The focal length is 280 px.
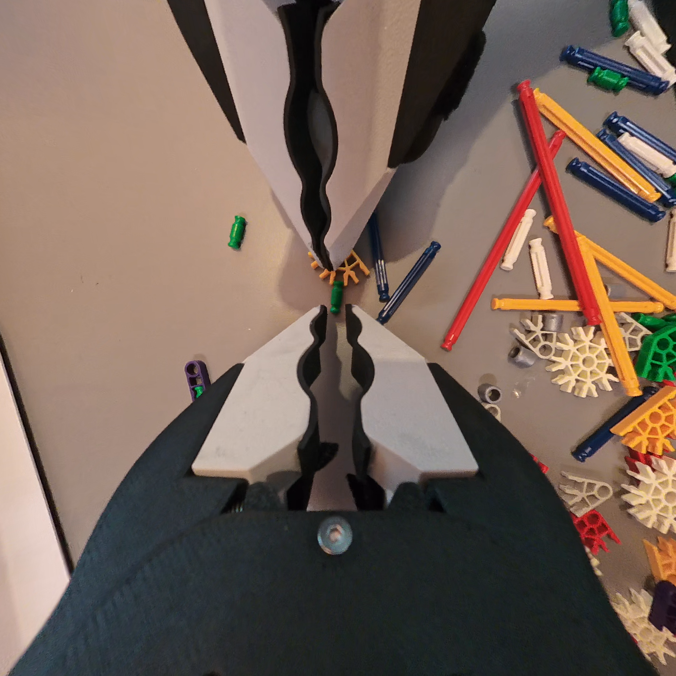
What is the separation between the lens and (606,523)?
0.152 m

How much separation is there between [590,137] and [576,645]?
21.0 cm

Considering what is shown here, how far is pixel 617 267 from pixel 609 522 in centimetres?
14.0

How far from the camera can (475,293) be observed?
0.154 m

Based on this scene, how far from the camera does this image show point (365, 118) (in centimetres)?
8.6

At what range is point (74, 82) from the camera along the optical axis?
0.545 feet

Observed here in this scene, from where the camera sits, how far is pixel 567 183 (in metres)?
0.156

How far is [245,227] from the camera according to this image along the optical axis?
16.4 cm

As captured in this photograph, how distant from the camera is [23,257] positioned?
169 millimetres

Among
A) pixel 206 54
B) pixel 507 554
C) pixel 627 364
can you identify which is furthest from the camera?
pixel 627 364

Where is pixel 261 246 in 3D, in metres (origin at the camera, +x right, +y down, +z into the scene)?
(-0.044, -0.053, 0.164)

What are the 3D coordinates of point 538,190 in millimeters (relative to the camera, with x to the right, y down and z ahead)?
(111, -82, 157)

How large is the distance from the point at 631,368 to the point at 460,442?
142 millimetres

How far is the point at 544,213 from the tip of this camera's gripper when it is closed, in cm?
12.6

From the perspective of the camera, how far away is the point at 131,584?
1.71 inches

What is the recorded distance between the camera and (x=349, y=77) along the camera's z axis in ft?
0.264

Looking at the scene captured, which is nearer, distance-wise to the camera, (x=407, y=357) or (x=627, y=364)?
(x=407, y=357)

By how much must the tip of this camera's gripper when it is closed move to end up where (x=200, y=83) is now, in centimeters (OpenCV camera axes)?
(-8.0, -13.1, 1.2)

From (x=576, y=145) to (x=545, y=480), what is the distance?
0.613 feet

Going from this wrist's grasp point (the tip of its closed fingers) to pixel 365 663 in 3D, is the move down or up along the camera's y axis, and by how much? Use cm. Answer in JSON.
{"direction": "down", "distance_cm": 5.8}

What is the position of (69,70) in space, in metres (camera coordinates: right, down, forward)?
(-0.157, -0.156, 0.166)

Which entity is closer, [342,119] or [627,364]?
[342,119]

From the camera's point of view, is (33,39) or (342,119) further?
(33,39)

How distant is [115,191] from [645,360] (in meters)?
0.304

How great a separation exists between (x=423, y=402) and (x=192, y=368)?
0.456ft

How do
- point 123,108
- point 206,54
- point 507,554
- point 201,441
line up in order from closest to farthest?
point 507,554
point 201,441
point 206,54
point 123,108

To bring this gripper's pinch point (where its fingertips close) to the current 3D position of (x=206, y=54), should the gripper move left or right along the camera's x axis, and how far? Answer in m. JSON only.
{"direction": "left", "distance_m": 0.042}
